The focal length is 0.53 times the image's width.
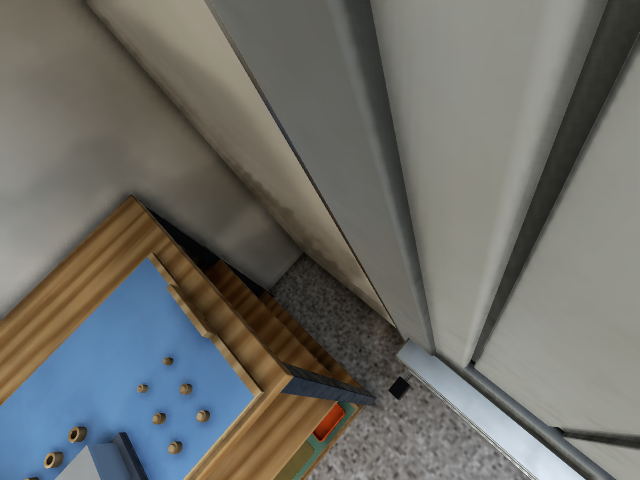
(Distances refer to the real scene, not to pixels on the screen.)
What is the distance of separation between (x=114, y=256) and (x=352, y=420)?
35.16 inches

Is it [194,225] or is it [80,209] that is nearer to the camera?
[80,209]

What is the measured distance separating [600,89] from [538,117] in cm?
1.7

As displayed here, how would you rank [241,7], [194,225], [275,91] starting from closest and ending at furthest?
[241,7]
[275,91]
[194,225]

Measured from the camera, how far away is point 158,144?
88.1 centimetres

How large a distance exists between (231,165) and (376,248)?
88.5 cm

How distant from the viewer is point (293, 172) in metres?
0.534

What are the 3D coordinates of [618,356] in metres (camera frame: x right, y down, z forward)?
(0.121, 0.047, 0.140)

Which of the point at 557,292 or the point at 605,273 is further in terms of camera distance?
the point at 557,292

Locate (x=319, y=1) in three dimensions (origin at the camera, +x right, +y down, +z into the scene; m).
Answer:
(0.000, -0.049, 0.071)

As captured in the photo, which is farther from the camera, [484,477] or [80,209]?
[484,477]

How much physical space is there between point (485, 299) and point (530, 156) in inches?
4.47

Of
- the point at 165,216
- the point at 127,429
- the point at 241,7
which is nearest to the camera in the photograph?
the point at 241,7

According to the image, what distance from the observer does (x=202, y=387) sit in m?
0.582

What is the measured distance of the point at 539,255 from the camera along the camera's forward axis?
4.86 inches

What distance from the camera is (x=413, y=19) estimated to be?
69 mm

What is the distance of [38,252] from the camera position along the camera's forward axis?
0.821 meters

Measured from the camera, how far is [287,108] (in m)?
0.130

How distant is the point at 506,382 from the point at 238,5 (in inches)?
15.20

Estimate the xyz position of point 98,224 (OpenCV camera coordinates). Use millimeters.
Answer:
(-565, -40, 884)

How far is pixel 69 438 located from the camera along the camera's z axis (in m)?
0.602

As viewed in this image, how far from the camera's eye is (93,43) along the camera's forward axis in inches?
26.97

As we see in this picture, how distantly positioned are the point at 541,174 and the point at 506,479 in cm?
130.2
